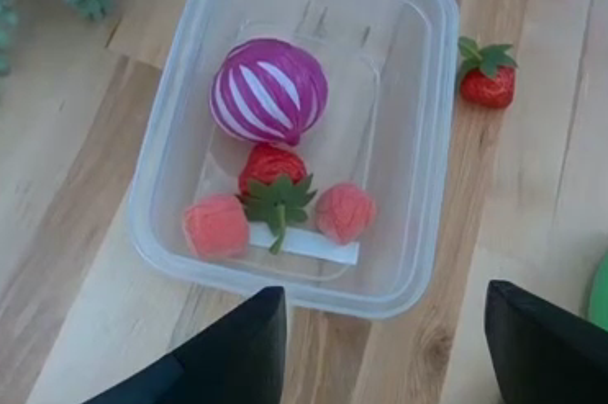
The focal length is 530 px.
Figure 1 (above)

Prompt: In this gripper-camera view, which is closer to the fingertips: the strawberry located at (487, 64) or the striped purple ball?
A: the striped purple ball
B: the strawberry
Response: A: the striped purple ball

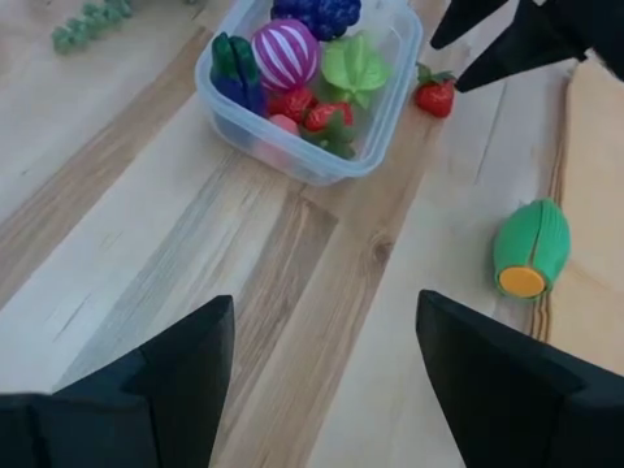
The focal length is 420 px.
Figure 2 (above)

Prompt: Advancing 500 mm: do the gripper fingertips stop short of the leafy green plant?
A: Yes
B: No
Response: B: No

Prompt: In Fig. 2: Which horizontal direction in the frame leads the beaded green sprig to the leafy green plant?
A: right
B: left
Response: A: right

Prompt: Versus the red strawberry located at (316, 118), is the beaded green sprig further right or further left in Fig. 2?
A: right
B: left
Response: B: left

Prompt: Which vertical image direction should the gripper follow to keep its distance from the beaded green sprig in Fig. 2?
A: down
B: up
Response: A: down

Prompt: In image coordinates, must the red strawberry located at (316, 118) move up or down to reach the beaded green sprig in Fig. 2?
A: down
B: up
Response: B: up

